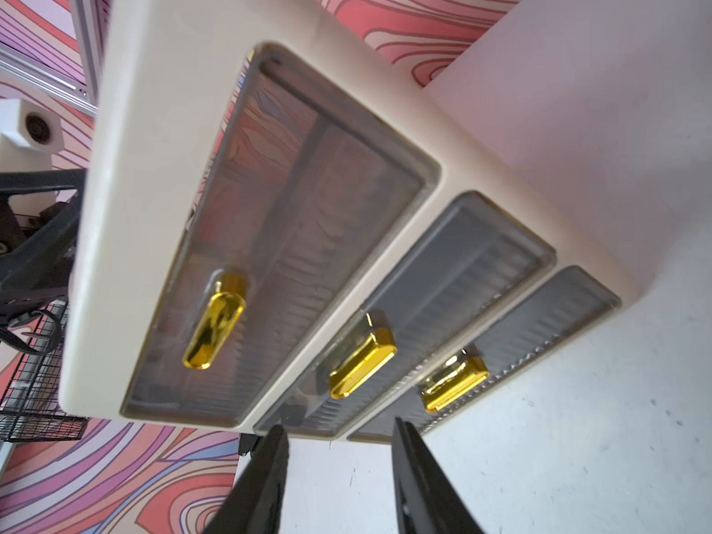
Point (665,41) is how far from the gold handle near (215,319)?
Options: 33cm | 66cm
33cm
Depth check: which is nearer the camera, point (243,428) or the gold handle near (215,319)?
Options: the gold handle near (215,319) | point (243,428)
the gold handle near (215,319)
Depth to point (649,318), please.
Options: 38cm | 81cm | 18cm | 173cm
18cm
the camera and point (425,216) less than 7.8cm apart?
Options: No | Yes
No
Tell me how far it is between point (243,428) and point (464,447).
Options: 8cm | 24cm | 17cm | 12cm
17cm
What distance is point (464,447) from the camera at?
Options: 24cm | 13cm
24cm
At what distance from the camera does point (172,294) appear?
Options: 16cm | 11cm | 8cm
11cm
